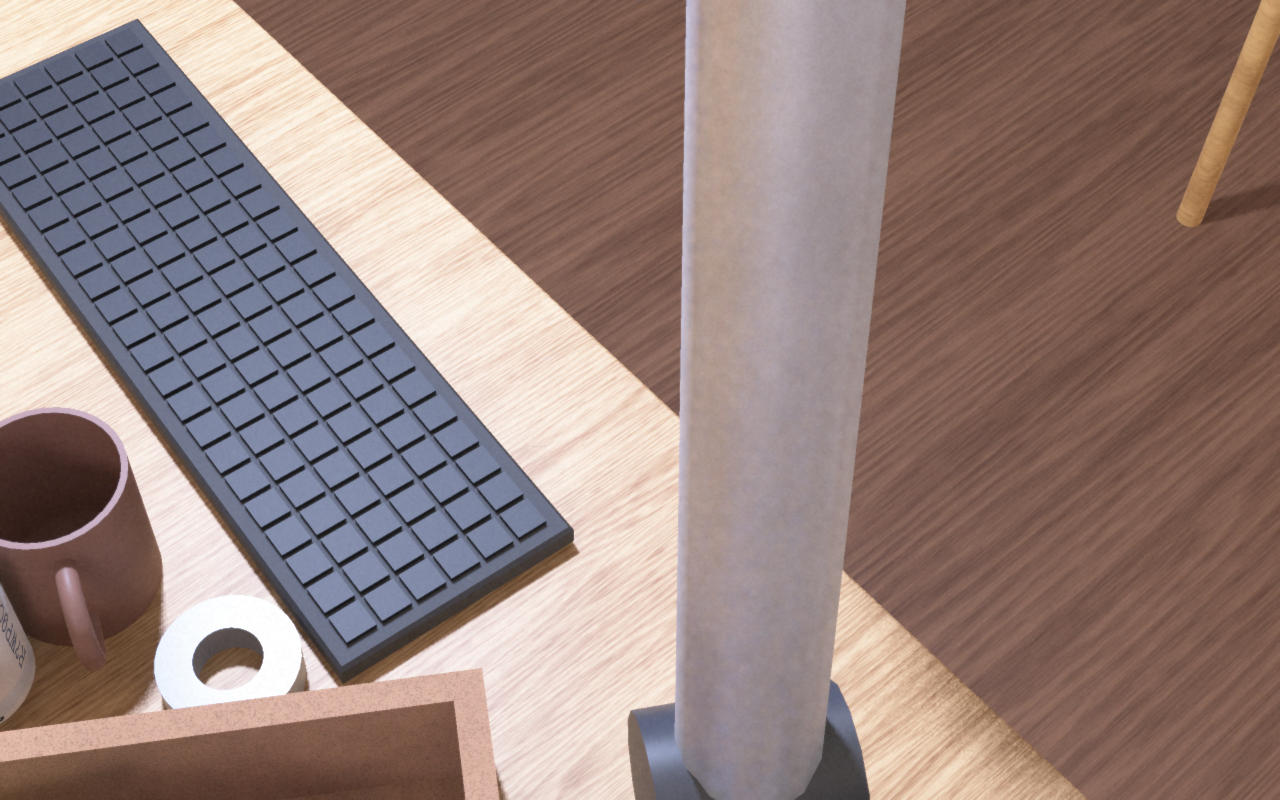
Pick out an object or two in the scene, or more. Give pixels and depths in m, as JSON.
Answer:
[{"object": "keyboard", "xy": [261, 354], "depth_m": 0.935}]

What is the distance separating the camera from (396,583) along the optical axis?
86.0 cm

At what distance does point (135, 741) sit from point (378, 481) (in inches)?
7.57

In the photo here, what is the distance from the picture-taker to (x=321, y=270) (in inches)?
38.13

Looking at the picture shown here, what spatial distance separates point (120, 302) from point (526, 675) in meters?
0.29

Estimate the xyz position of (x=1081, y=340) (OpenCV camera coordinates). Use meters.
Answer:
(0.465, -0.063, 1.951)

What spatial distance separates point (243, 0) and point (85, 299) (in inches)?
52.89

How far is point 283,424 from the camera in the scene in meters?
0.91

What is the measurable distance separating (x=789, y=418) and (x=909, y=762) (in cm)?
34.9

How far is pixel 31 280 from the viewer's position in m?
0.98

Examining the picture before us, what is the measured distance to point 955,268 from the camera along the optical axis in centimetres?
200.4

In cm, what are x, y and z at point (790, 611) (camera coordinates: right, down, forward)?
(4.8, 6.8, 59.3)

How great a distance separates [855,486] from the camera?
183.4cm

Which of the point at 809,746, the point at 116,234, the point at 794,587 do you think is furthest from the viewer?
the point at 116,234

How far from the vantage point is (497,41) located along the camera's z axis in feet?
7.18

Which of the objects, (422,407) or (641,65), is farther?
(641,65)

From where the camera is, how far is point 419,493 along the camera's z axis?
2.917 ft

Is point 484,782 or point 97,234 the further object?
point 97,234
